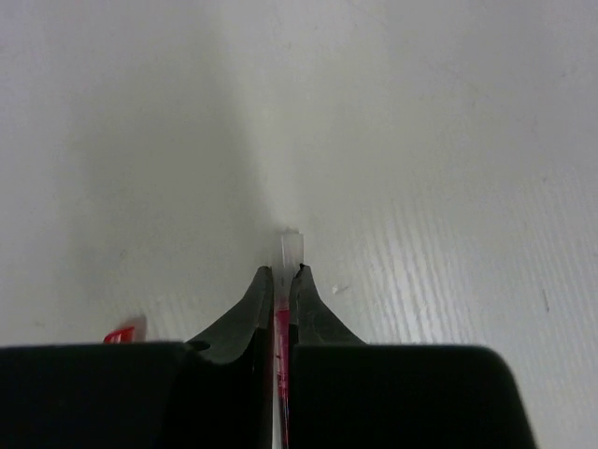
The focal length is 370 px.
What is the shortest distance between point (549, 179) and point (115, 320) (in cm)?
18.9

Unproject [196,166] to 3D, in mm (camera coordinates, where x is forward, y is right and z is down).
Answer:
(150, -42, -24)

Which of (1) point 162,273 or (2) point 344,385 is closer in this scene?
(2) point 344,385

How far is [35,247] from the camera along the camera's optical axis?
0.15m

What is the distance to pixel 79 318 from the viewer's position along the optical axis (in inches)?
5.94

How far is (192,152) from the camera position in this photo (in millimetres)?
150

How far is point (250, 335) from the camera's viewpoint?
3.15 inches

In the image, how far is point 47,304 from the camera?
15.1 cm

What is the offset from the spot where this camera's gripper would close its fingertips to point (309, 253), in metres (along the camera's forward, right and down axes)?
(0.002, 0.009, -0.008)

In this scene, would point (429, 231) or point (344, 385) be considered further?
point (429, 231)

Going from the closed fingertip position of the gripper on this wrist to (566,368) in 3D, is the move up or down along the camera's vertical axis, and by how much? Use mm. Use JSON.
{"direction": "down", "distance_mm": 40}

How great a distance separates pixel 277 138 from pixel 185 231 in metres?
0.05

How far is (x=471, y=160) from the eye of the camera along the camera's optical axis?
5.94 inches

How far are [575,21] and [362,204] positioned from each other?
0.12 m

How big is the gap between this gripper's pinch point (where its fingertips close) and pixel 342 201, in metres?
0.04

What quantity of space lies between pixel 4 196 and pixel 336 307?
0.14 meters

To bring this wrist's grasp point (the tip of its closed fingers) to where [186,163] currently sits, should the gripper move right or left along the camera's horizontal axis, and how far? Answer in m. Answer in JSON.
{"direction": "left", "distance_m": 0.041}

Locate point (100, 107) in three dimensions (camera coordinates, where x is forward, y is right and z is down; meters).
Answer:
(0.149, -0.082, -0.049)

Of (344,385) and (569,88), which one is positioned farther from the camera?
(569,88)

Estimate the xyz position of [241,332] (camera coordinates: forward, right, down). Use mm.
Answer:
(82, -13, 23)

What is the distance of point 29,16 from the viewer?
149 millimetres

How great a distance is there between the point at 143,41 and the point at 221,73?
35mm

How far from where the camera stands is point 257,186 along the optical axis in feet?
0.49

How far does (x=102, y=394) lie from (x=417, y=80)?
0.506ft

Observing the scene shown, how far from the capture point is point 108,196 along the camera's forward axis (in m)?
0.15
